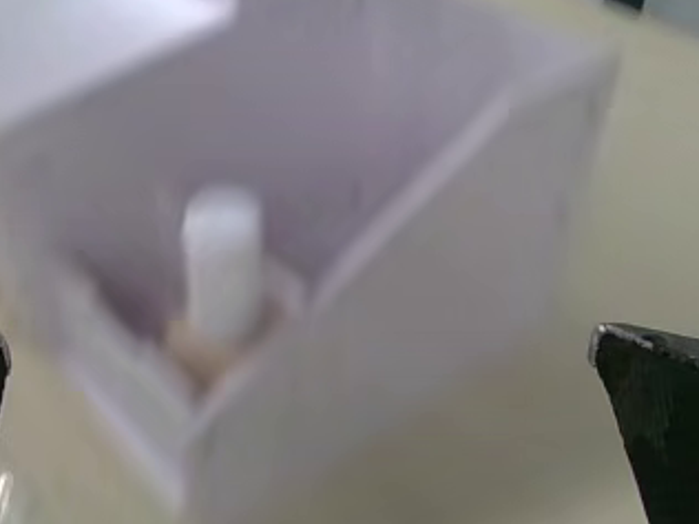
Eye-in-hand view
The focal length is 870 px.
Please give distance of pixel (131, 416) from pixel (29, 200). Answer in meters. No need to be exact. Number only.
0.08
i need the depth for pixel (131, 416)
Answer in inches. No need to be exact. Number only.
12
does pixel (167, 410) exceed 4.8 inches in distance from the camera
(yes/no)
Yes
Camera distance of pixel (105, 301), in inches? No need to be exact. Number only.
12
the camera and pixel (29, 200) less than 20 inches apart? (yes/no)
Yes
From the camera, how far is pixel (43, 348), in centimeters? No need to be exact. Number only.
34
